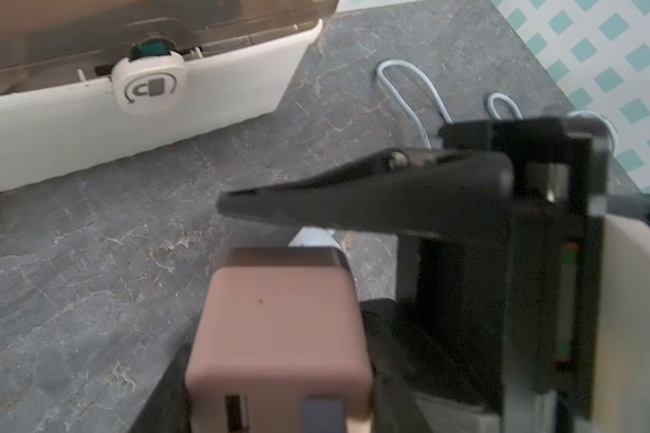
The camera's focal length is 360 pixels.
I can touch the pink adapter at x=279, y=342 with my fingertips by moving 1 mm right, 19 mm up and 7 mm back.
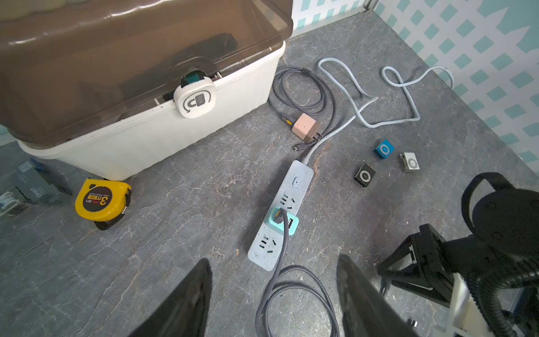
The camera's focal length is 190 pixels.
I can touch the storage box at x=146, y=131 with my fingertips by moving 157 mm left, 16 mm up and 164 mm forward.
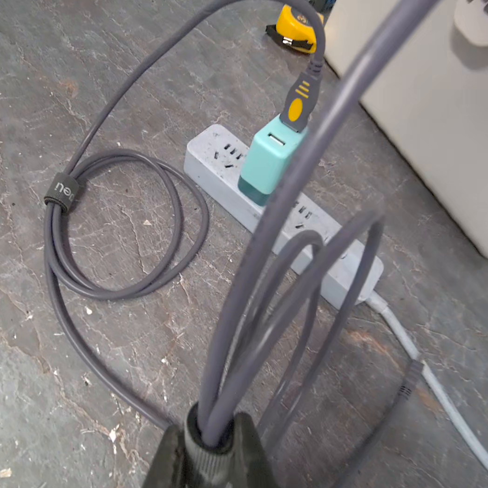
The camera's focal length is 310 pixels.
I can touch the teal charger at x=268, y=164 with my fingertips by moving 42 mm right, 55 mm up and 151 mm forward.
